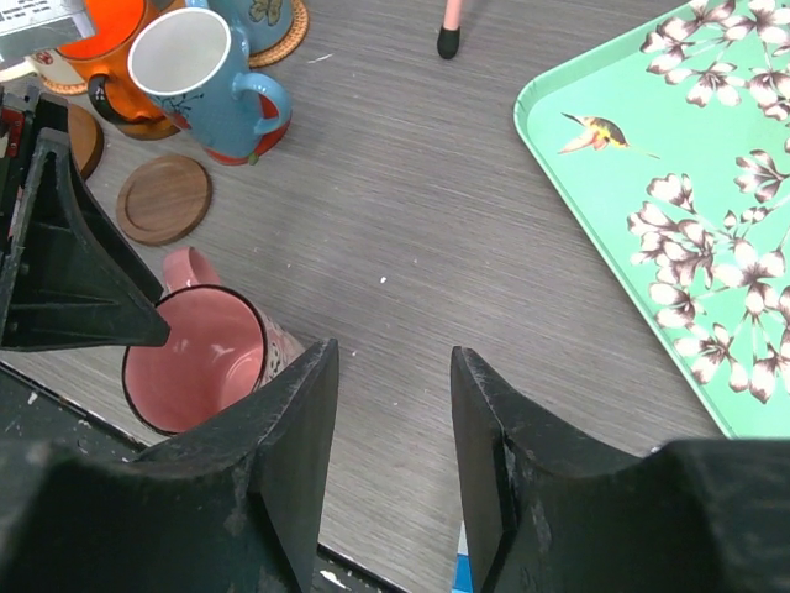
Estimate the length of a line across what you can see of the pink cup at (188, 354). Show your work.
Real size: about 8.4 cm
Opposite edges: (136, 413), (241, 297)
Apparent size = sqrt((241 - 136)^2 + (413 - 297)^2) = 156 px
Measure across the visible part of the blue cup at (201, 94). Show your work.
Real size: about 7.6 cm
Opposite edges: (173, 122), (244, 52)
Apparent size = sqrt((244 - 173)^2 + (122 - 52)^2) = 100 px
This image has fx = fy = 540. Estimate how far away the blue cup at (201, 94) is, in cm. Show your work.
Distance from the camera = focal length * real size / apparent size = 540 * 7.6 / 100 = 41.0 cm
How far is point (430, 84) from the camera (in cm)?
47.7
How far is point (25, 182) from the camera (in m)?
0.23
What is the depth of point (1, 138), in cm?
20.8
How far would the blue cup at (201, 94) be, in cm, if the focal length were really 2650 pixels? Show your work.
Distance from the camera = focal length * real size / apparent size = 2650 * 7.6 / 100 = 201.4 cm
